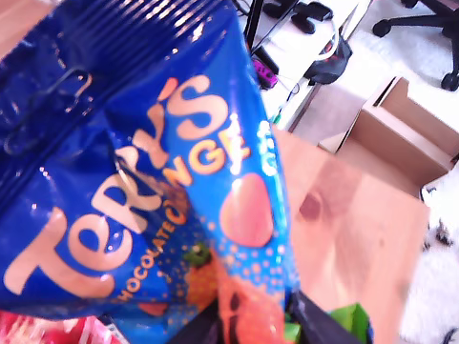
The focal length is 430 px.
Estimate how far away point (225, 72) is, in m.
0.12
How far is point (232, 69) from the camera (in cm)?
12.2
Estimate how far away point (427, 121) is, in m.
1.45
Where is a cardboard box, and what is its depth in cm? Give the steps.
Pixel: (397, 142)
Endpoints: (360, 109), (446, 171)
Size in the image = √((446 - 360)² + (171 - 109)²) = 106 px
Real size ≈ 32.7 cm
Distance from the camera = focal length · real size / size in the image = 430 · 32.7 / 106 = 132.7 cm
